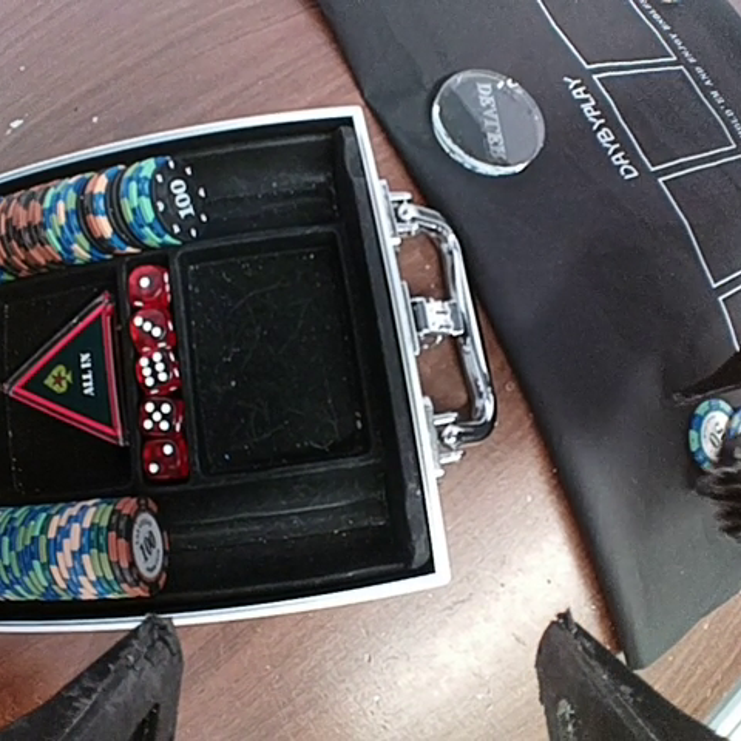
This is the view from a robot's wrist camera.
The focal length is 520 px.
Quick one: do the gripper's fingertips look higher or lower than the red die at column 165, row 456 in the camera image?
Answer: Lower
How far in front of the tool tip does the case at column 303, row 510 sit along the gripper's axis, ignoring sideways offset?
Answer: 0.107 m
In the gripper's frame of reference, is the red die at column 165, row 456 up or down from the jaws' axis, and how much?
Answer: 0.021 m down
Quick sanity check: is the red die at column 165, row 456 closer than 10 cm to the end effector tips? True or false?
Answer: False
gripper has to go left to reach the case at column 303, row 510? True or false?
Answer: True
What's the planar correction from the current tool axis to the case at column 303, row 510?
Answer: 0.024 m left; 0.049 m down
